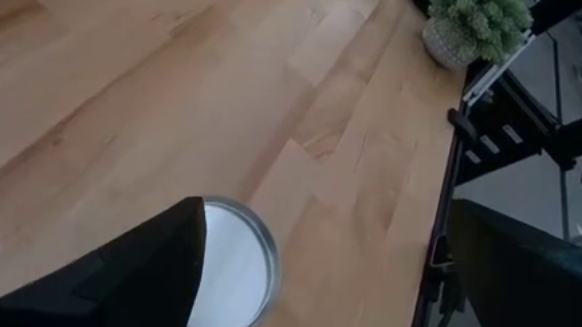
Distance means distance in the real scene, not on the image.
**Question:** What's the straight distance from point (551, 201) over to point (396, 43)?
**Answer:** Just about 2.56 metres.

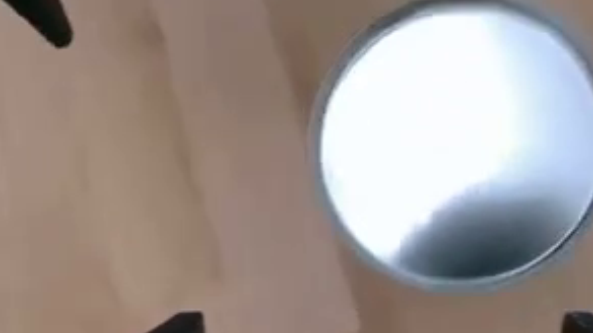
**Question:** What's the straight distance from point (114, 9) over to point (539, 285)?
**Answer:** Just about 0.20 metres.

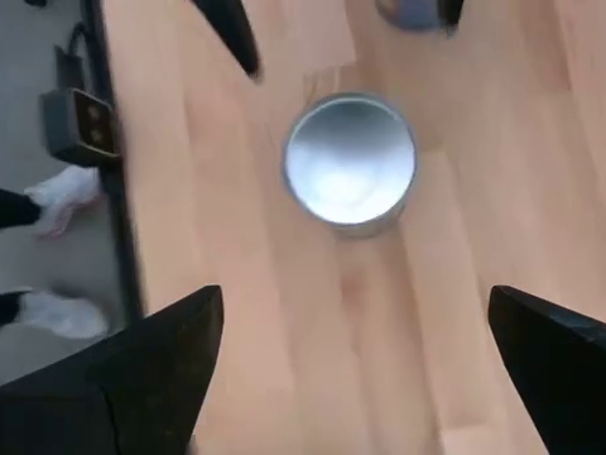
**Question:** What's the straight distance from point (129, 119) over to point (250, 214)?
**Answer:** Just about 0.13 metres.

